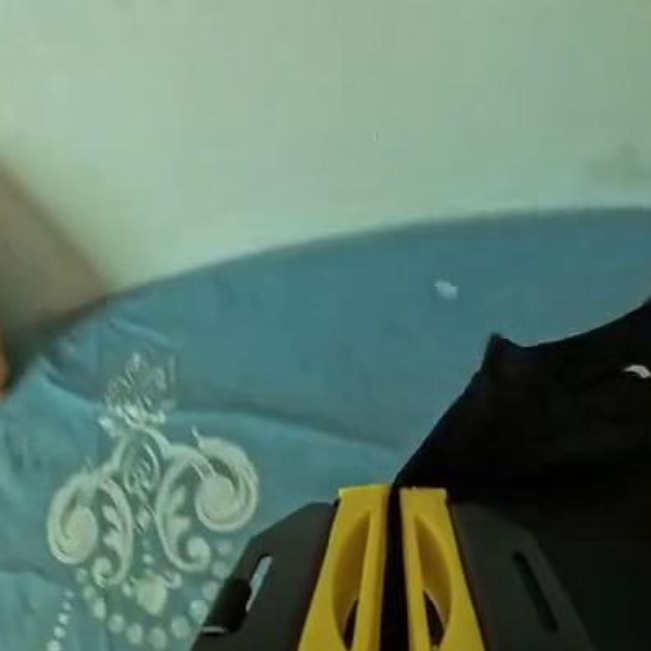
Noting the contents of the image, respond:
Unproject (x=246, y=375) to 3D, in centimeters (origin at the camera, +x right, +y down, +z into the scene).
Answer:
(-8.7, 5.2, 51.0)

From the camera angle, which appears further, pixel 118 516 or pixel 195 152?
pixel 195 152

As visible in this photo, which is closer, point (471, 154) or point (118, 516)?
point (118, 516)

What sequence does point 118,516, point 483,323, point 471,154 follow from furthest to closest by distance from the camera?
1. point 471,154
2. point 483,323
3. point 118,516

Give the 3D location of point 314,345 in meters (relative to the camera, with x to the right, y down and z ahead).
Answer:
(-0.012, 0.022, 0.524)

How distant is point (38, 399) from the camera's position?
55.0cm

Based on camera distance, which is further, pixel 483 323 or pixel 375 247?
pixel 375 247

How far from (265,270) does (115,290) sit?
8.82 inches

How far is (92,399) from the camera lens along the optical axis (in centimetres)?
52.7

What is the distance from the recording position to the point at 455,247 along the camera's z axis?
2.020 feet

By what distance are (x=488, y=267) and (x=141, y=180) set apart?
1.450ft

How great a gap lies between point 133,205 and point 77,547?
16.16 inches

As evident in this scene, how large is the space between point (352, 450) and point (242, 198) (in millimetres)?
366

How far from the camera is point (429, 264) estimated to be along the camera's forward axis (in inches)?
23.49

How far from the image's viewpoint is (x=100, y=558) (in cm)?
38.9

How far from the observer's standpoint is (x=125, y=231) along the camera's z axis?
23.75 inches

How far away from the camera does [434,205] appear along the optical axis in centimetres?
66.1

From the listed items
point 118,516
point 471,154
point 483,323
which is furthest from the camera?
point 471,154

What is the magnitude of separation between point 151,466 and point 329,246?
1.195ft

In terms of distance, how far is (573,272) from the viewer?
56.9 centimetres

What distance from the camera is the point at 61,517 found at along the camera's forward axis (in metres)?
0.43

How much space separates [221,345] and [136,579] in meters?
0.28

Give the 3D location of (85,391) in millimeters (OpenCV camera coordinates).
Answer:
(-298, 61, 540)
